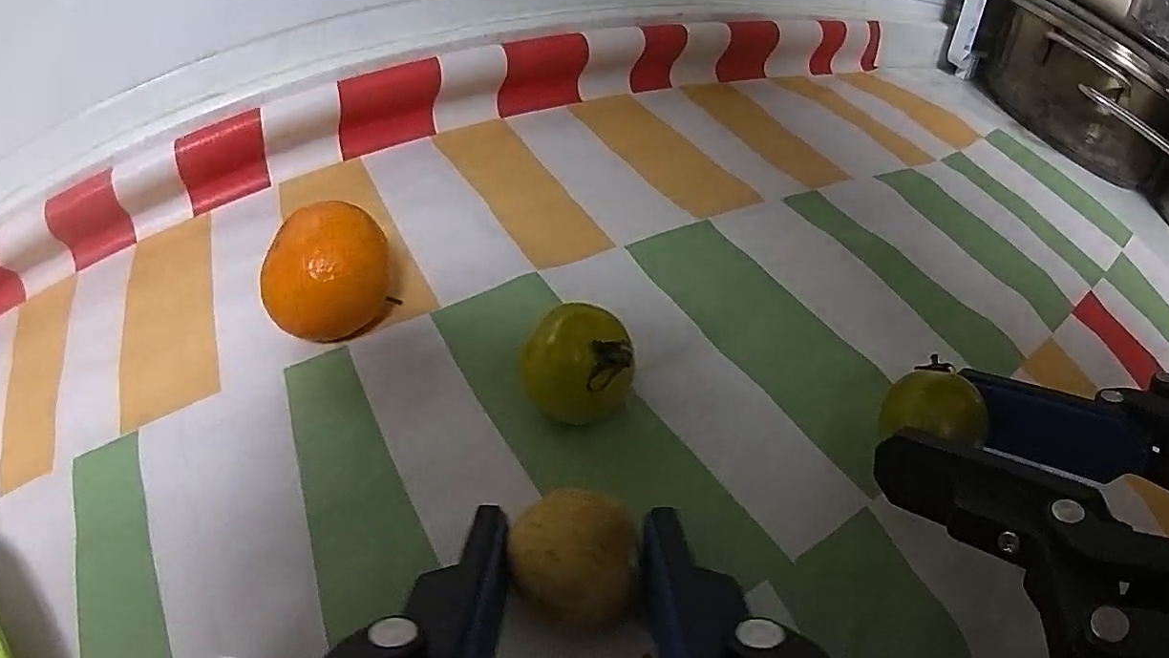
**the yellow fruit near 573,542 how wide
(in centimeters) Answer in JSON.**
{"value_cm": 2.4}

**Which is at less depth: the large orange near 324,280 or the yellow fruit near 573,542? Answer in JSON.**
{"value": "yellow fruit"}

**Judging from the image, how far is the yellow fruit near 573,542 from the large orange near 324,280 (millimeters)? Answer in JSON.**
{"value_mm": 95}

